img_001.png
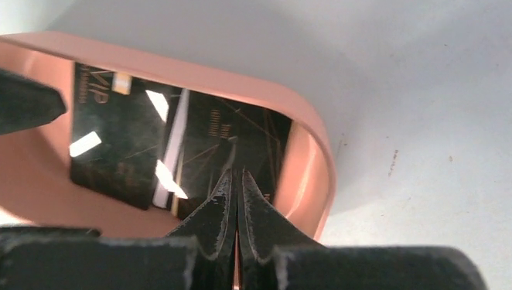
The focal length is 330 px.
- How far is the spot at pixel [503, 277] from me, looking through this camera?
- about 0.192 meters
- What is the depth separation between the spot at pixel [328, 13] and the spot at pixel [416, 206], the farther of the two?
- about 0.030 meters
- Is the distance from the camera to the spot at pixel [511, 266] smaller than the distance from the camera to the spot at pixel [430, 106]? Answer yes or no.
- no
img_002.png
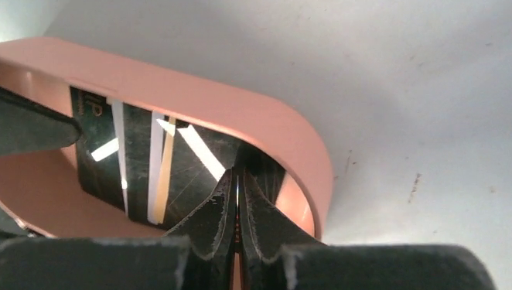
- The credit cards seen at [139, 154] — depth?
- about 0.173 meters
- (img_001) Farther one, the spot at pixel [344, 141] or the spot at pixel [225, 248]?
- the spot at pixel [344, 141]
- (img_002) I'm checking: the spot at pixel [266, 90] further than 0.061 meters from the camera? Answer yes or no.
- yes
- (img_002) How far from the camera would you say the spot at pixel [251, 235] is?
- about 0.078 meters
